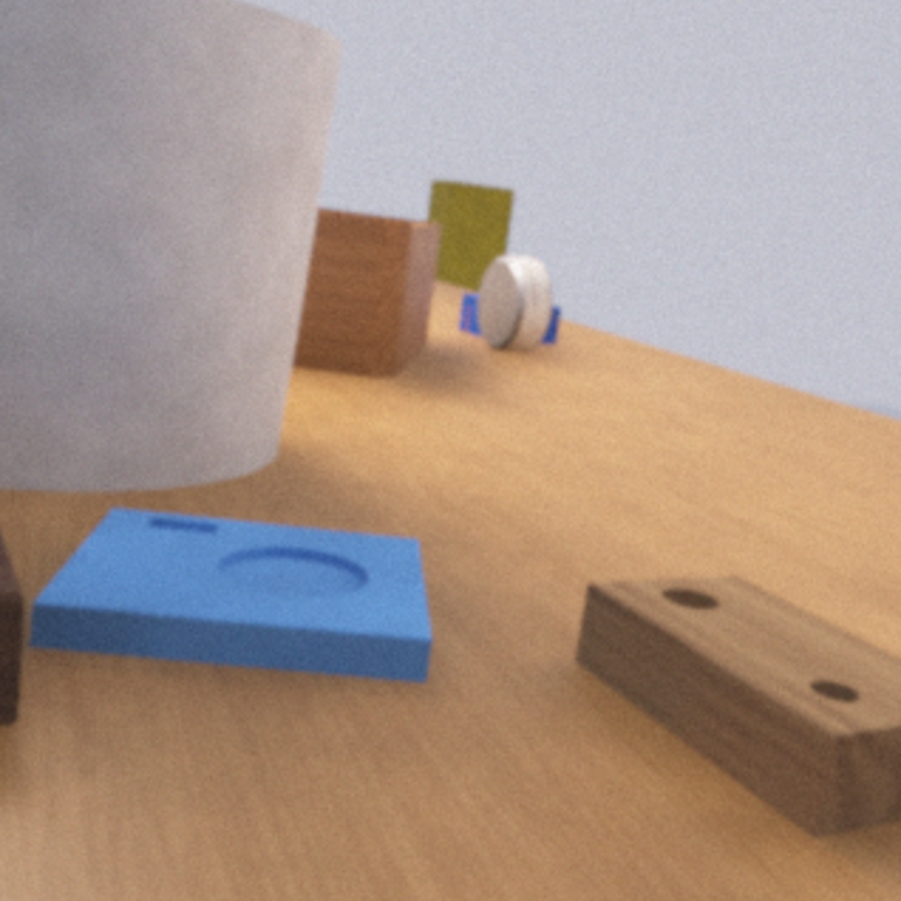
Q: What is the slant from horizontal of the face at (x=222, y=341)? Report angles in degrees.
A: around 86 degrees
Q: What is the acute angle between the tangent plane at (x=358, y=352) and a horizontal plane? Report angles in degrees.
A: around 90 degrees
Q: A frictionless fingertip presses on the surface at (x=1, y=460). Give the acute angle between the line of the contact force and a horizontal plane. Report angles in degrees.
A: around 4 degrees
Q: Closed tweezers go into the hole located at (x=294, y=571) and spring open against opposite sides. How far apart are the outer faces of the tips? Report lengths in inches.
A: around 1.7 in
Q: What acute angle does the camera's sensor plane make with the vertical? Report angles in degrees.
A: around 12 degrees
